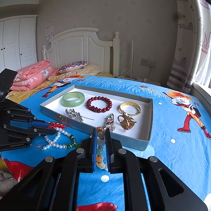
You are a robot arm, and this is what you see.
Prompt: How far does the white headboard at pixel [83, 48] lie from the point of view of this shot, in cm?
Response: 121.9

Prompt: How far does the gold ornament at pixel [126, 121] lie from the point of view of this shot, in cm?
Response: 21.0

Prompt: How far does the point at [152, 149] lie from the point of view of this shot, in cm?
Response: 16.9

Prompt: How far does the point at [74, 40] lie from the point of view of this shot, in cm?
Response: 119.9

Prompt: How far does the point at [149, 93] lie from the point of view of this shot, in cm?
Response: 38.6

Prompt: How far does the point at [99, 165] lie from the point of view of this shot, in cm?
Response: 12.2

